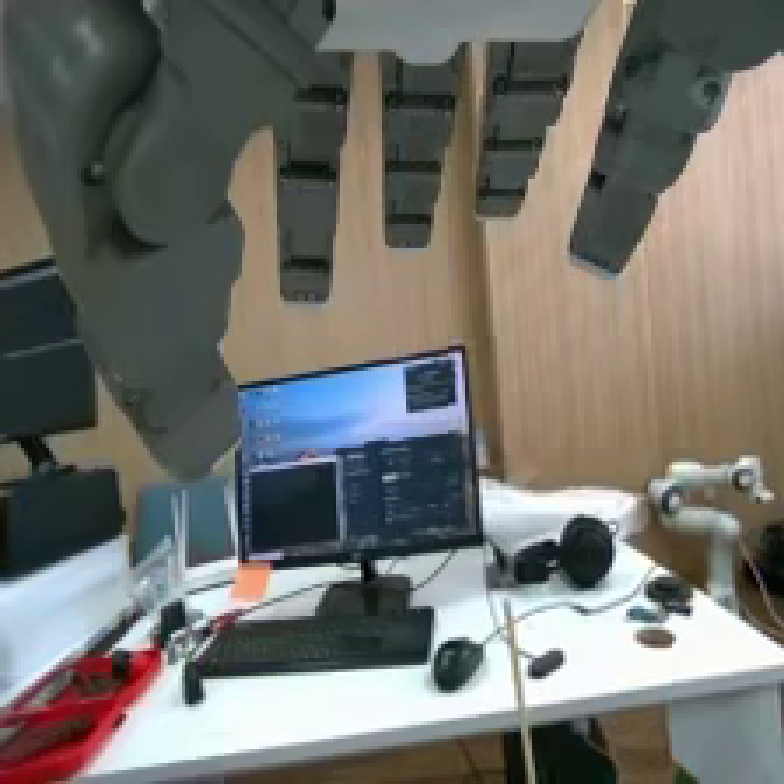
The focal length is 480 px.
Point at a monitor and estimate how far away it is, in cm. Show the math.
Pixel: (362, 463)
Edges: (241, 483), (475, 463)
Apparent span = √((475 - 241)² + (483 - 463)²) = 235 px
Physical span ≈ 52.5 cm
Distance = focal length × physical span / apparent span = 480 × 52.5 / 235 = 107.2 cm
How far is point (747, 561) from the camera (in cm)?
259.3
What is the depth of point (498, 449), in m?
2.52
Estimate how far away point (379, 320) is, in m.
2.67
